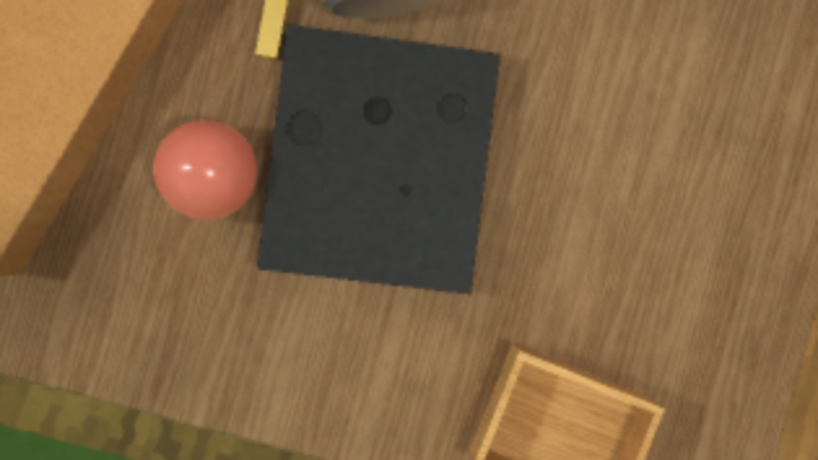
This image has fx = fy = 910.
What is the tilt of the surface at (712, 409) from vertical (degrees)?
around 90 deg

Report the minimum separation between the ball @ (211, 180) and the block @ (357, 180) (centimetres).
around 0.6 cm

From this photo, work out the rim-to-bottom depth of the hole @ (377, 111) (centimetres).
around 0.7 cm

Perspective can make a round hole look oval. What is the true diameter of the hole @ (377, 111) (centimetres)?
around 1.7 cm

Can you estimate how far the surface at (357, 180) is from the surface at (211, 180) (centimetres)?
around 8.3 cm

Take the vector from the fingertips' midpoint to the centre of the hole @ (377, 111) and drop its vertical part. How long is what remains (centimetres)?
around 12.3 cm

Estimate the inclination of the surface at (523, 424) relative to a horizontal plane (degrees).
around 0 deg

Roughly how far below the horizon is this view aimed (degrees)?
around 89 deg

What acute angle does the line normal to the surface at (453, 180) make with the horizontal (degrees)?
around 90 deg

